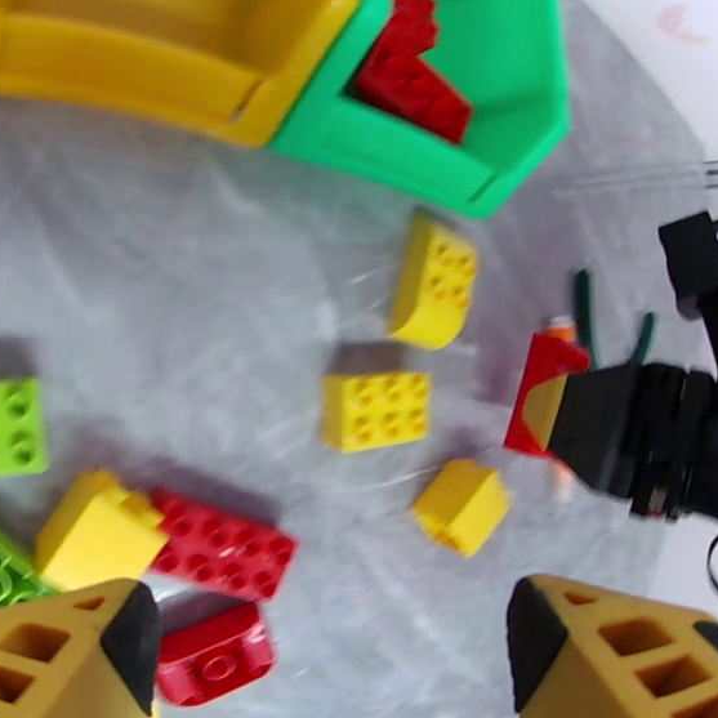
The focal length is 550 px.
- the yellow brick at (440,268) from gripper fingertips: 7.5 in.
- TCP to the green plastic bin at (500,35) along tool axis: 8.9 in.
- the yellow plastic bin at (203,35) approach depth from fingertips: 6.9 in.
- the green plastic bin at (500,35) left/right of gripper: Right.
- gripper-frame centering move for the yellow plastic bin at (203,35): Left 2.3 in; up 4.2 in.
